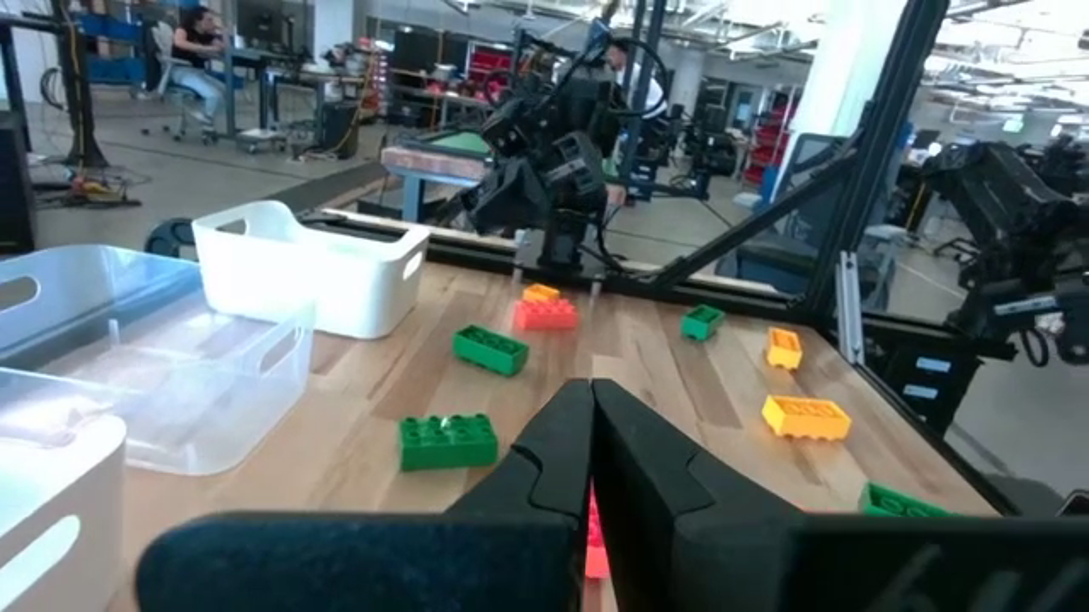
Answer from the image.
[request] If you spun the picture half a turn, which of the green brick at 701,322 or the green block at 444,441 would sit higher in the frame?
[reply] the green block
[request] If the green block at 444,441 is struck on the side facing away from the orange block at 803,417, which way does it get knocked from the camera's view, left or right?
[reply] right
[request] To separate the orange block at 803,417 from the green block at 444,441 by inserting the gripper between them, on which side of the orange block at 803,417 does it enter in the image, left or right?
[reply] left
[request] In a depth map coloured red for near and blue for far, would the green brick at 701,322 be bluer than the green block at 444,441?
[reply] yes
